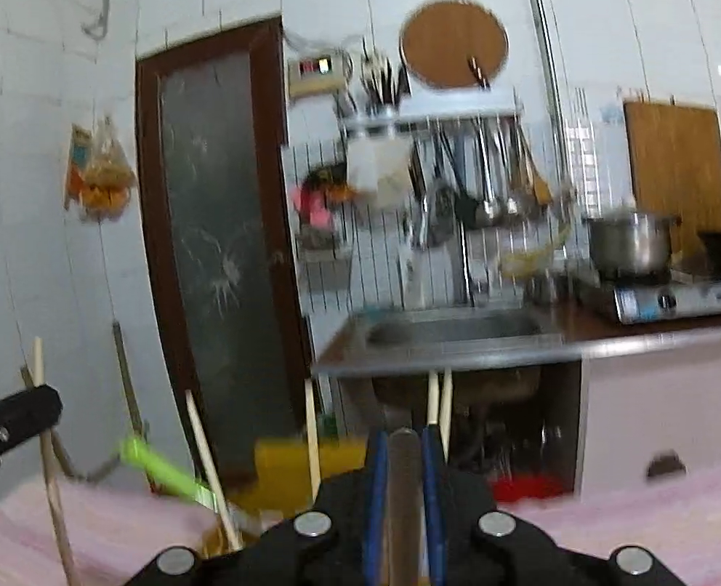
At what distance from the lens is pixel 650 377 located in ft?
3.017

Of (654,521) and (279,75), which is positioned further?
(279,75)

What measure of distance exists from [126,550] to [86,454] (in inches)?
52.96

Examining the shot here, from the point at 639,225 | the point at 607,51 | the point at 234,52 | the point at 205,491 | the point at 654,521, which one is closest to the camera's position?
the point at 205,491

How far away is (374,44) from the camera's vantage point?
1391 millimetres

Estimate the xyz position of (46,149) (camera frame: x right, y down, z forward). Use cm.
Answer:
(-120.4, -55.9, 133.2)

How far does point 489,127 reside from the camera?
1332 mm

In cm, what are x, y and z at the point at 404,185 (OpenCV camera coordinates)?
(13.1, -33.0, 134.6)

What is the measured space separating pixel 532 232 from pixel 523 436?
668mm

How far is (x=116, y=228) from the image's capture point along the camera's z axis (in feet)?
5.441

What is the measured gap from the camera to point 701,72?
3.949 feet

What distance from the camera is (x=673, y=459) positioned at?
38.00 inches

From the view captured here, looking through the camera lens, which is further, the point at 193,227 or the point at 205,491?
the point at 193,227

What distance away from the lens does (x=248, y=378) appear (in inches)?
66.81

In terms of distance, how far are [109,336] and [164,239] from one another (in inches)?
19.06

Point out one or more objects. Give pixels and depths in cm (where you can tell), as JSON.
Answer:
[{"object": "dull brown metal utensil", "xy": [404, 571]}, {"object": "green handle", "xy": [160, 470], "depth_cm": 27.8}]

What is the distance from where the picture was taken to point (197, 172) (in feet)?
5.208

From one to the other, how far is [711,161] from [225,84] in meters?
1.846
